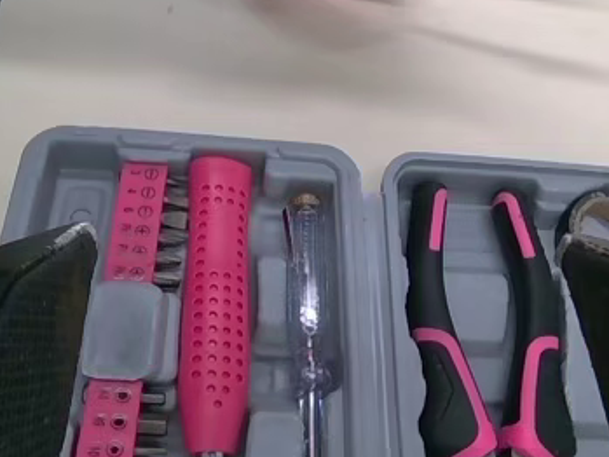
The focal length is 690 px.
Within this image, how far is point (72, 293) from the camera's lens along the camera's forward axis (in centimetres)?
9.0

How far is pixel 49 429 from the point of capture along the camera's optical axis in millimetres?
81

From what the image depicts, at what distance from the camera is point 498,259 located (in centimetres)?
25.0

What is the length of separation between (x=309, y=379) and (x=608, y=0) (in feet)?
0.822

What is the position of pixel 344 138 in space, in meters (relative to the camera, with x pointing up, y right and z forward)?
(0.036, 0.016, 0.276)

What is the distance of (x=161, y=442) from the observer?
0.207 meters

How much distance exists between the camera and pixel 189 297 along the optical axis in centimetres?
22.2

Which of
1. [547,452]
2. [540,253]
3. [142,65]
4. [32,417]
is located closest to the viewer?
[32,417]

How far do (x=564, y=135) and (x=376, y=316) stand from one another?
0.129m

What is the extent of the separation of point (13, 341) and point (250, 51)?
23.9 centimetres

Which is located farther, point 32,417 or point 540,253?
point 540,253

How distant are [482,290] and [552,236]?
41 millimetres

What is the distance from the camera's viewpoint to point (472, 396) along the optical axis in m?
0.217

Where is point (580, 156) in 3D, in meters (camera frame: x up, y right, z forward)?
(0.030, 0.115, 0.289)

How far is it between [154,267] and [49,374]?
0.151 m

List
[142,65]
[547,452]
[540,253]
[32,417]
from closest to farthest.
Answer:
[32,417], [547,452], [540,253], [142,65]

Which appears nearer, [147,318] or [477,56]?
[147,318]

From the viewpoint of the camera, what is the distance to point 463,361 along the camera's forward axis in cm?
22.3

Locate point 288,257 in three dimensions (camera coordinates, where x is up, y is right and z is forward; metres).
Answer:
(-0.010, -0.006, 0.240)

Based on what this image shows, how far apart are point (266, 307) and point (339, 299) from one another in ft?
0.081

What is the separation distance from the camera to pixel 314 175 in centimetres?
24.7

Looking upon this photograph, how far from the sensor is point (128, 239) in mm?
231

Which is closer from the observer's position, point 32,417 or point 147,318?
point 32,417
